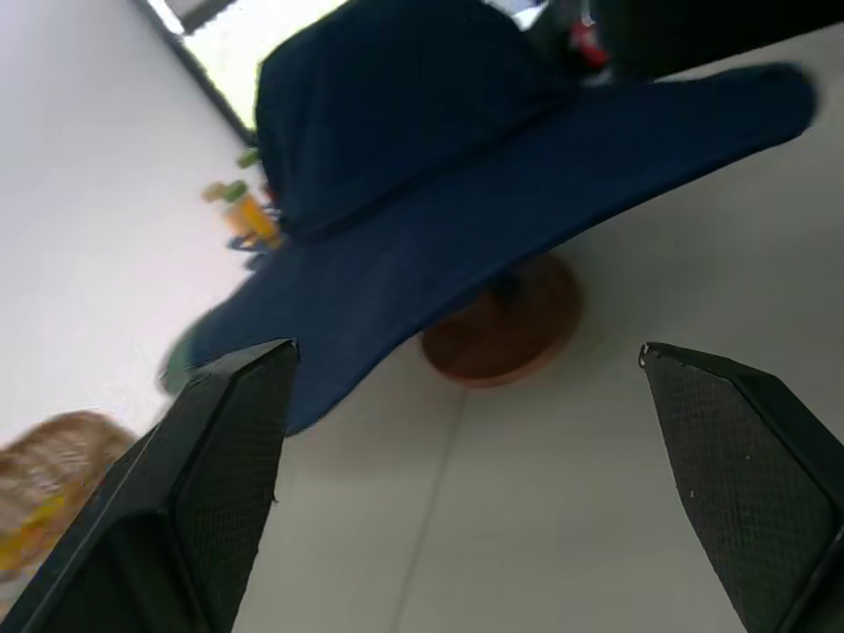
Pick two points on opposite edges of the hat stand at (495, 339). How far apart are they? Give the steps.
Real span ≈ 11.6 cm
Edge pixels: (445, 375), (576, 283)
Span in pixels = √((576 - 445)² + (375 - 283)²) = 160 px
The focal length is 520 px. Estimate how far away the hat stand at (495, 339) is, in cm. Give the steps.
Distance from the camera = focal length · real span / span in pixels = 520 · 11.6 / 160 = 37.7 cm
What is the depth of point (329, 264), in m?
0.31
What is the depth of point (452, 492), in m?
0.32
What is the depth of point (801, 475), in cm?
6.2
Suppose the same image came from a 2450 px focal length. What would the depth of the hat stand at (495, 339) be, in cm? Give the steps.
Distance from the camera = focal length · real span / span in pixels = 2450 · 11.6 / 160 = 177.6 cm
